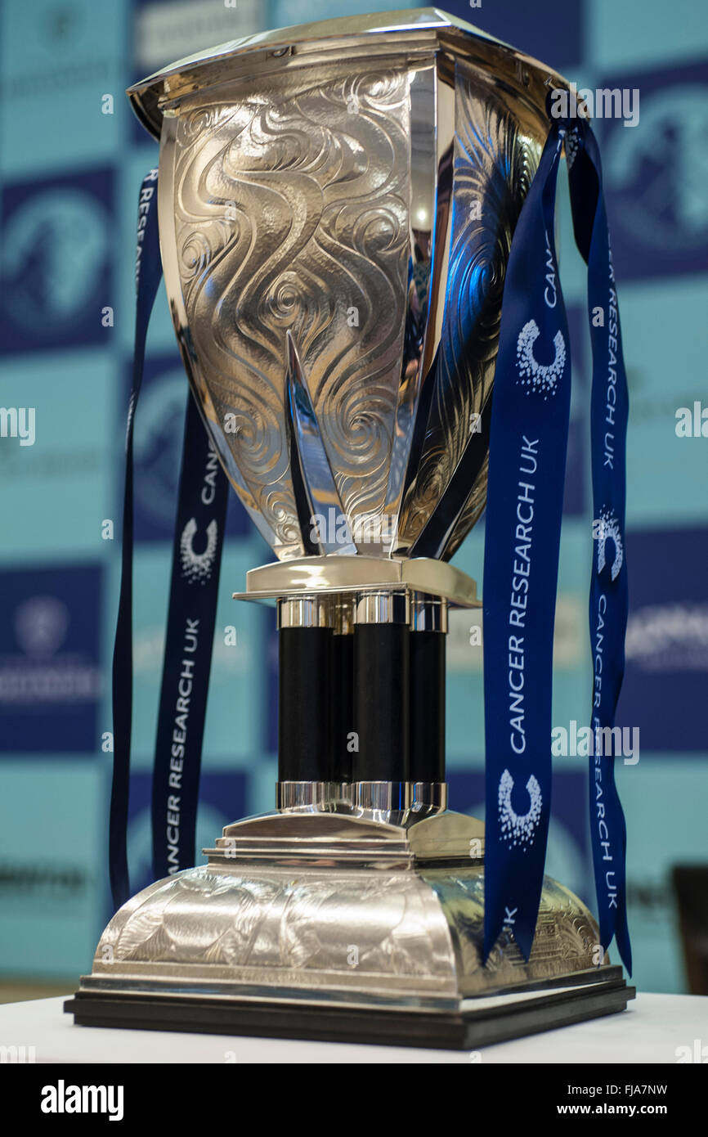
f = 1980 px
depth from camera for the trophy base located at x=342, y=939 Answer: 93.9 cm
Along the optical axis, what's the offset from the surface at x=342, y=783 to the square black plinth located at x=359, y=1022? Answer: -14.3 cm
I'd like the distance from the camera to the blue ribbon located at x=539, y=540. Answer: 100.3 cm
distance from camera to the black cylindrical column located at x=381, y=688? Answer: 101.7 cm
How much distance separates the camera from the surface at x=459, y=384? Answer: 105.0 cm
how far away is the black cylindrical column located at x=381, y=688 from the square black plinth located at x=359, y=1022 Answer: 18.1 cm
